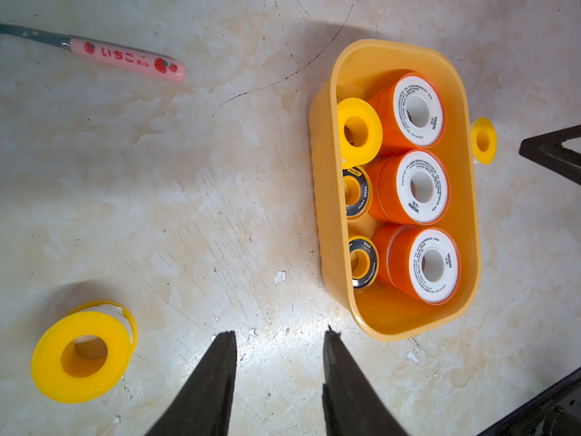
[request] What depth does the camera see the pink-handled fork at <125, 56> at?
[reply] 17.8 centimetres from the camera.
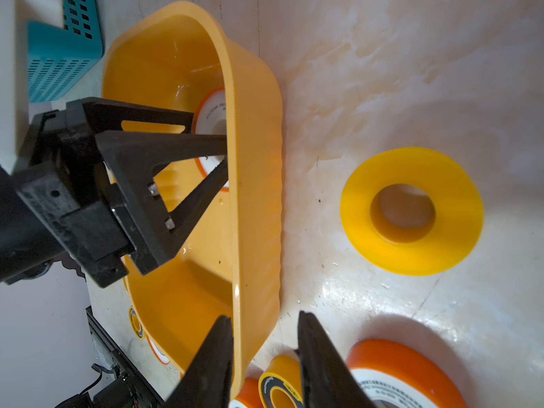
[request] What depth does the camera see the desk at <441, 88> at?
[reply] 11.3 centimetres from the camera.
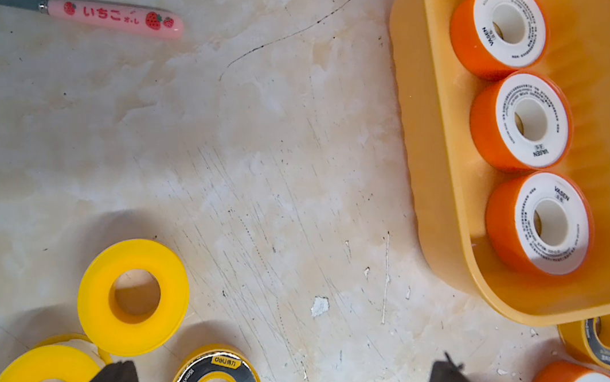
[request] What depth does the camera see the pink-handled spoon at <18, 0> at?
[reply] 21.5 centimetres from the camera.
